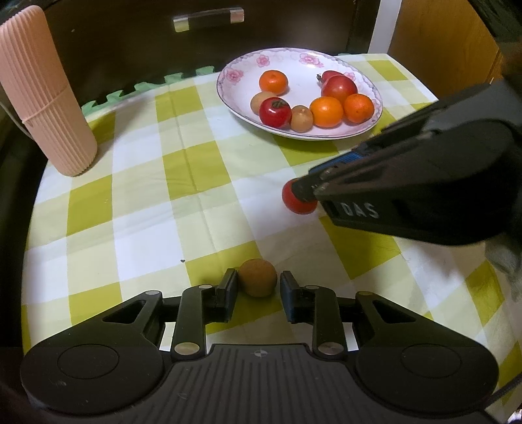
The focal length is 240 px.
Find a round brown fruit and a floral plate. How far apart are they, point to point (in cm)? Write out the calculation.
Round brown fruit: pixel (258, 277), depth ~ 14.6 cm
Floral plate: pixel (228, 78), depth ~ 24.2 cm
Gap across the image ~ 19.9 cm
Depth gap = 24.2 - 14.6 = 9.6 cm
Total distance = sqrt(gap across the image**2 + depth gap**2) = sqrt(19.9**2 + 9.6**2) = 22.1 cm
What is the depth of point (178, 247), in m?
0.18
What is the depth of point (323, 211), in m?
0.20
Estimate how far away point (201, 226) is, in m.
0.19
